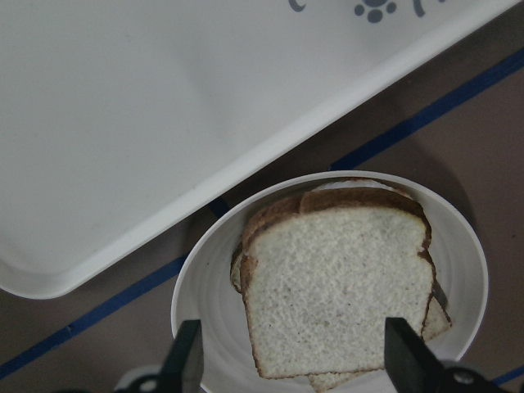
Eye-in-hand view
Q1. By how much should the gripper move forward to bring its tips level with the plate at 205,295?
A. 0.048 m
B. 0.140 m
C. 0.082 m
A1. C

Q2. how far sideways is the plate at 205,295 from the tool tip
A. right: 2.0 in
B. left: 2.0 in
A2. B

